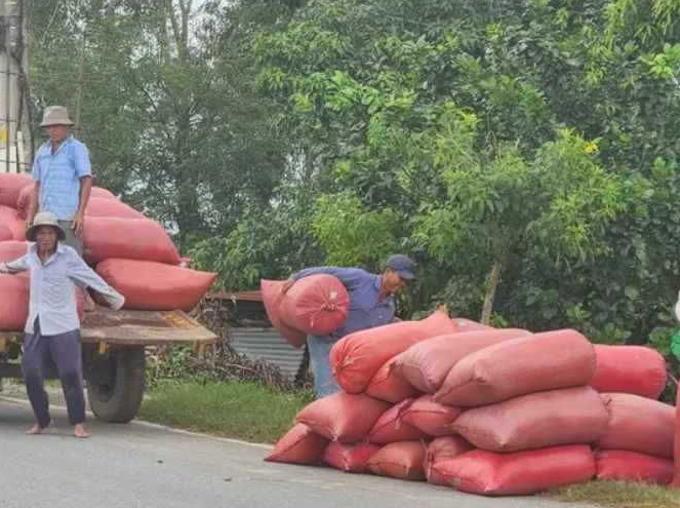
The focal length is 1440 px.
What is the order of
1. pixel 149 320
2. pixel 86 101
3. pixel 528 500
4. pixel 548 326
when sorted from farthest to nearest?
1. pixel 86 101
2. pixel 548 326
3. pixel 149 320
4. pixel 528 500

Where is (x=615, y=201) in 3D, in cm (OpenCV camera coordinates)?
(238, -45, 1241)

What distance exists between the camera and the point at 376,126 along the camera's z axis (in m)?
13.3

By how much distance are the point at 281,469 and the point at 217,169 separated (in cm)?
1217

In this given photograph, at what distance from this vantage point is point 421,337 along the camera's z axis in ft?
30.6

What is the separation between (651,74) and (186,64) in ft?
31.2

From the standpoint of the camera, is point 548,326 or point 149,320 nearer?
point 149,320

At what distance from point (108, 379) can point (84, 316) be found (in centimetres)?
102

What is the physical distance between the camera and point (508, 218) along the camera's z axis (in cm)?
1225

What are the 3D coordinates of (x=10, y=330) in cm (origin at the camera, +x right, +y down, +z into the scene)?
(-243, 57, 1069)

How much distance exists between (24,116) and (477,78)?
23.5 ft

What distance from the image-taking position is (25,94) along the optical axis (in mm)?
18482

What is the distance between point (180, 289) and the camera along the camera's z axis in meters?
11.5

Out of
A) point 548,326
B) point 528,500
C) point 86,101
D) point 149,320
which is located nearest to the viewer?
point 528,500

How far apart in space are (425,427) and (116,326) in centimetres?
325

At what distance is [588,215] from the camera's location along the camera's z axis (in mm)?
12341

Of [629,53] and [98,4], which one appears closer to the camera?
[629,53]

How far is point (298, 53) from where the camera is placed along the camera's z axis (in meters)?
17.8

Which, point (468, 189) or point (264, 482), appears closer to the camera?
point (264, 482)

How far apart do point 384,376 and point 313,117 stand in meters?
6.92

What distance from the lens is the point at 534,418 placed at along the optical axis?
819 centimetres

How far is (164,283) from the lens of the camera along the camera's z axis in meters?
11.5

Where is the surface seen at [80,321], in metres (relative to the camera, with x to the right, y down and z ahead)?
(-1.96, 0.51, 10.89)
